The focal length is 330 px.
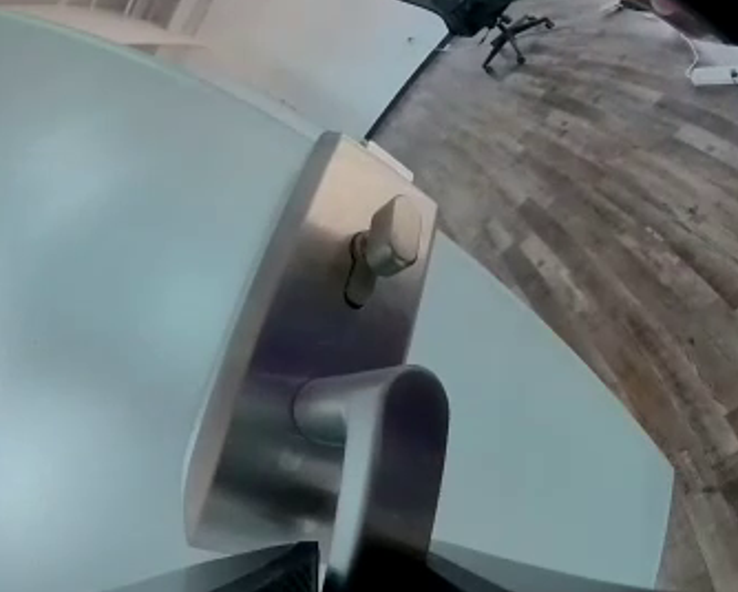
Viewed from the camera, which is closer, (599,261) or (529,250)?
(599,261)

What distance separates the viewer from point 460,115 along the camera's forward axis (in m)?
2.63

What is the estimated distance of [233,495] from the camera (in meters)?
0.09

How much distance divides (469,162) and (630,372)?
1715 millimetres

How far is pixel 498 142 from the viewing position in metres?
2.01

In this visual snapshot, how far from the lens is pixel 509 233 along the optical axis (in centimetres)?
156.2

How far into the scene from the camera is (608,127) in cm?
134.3

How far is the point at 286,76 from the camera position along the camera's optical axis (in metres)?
3.35

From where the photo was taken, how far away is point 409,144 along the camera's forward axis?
3.23 m

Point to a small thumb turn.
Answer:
[394, 237]

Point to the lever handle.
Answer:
(385, 460)

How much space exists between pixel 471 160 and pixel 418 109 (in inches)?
71.59

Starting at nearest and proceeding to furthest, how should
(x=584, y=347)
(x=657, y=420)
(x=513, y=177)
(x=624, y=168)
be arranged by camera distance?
(x=657, y=420), (x=584, y=347), (x=624, y=168), (x=513, y=177)

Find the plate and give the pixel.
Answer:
(286, 347)

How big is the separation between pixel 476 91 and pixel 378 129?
5.527 feet

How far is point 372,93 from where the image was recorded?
3863 millimetres

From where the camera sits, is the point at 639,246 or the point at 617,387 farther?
the point at 639,246

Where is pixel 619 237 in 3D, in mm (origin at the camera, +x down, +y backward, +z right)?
(-247, -1077, 885)

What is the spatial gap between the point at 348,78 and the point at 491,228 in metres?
3.03

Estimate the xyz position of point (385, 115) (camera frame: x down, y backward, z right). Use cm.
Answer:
(-221.2, -404.5, 21.5)
